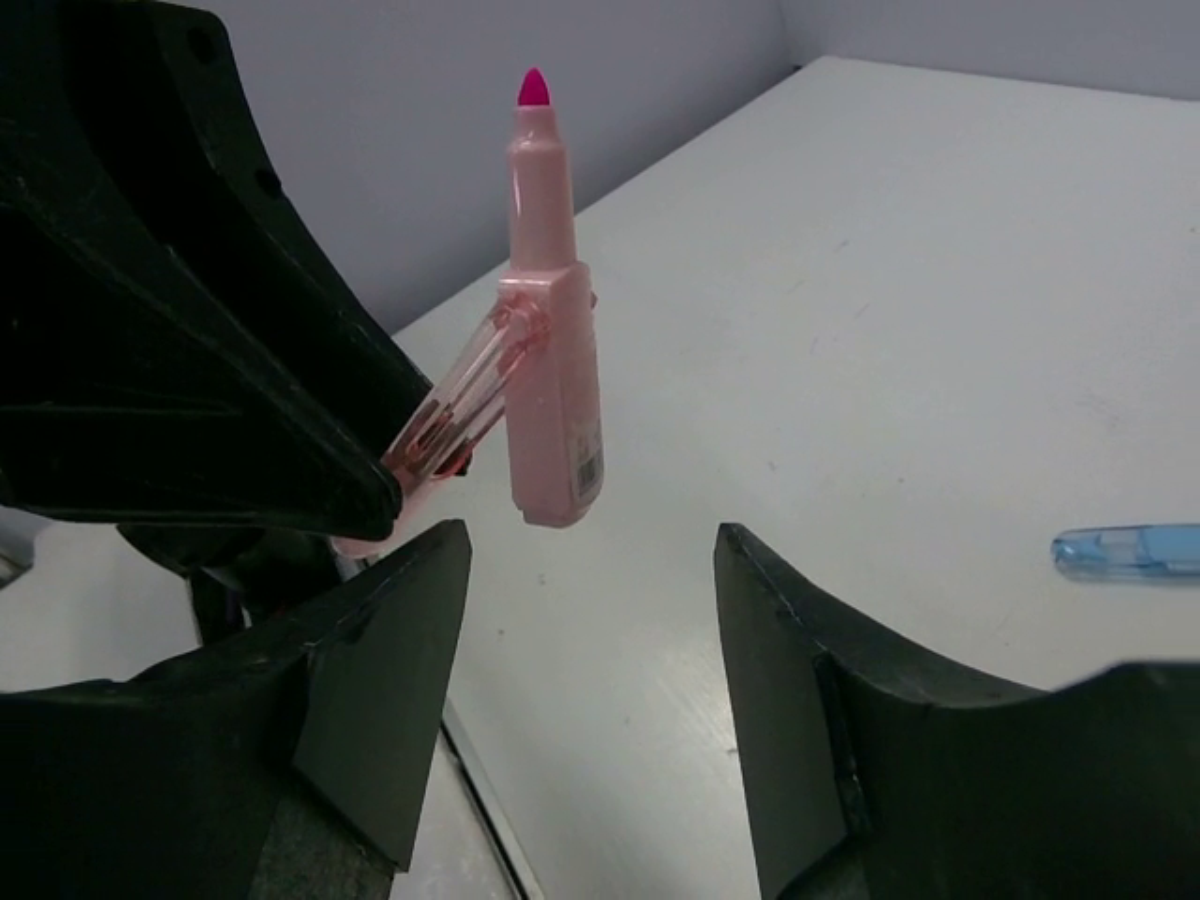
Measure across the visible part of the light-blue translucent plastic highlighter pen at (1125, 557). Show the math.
True size ≈ 2.4 cm
Opposite edges: (1125, 527), (1125, 578)
Size in the image = 578 − 527 = 51 px
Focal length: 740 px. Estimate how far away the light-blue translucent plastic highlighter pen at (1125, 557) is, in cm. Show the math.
Distance = focal length × true size ÷ size in the image = 740 × 2.4 ÷ 51 = 34.8 cm
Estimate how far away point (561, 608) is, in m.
0.44
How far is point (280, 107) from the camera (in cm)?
64.3
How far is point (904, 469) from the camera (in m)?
0.42
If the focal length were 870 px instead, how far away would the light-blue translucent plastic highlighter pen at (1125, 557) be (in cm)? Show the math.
Distance = focal length × true size ÷ size in the image = 870 × 2.4 ÷ 51 = 40.9 cm
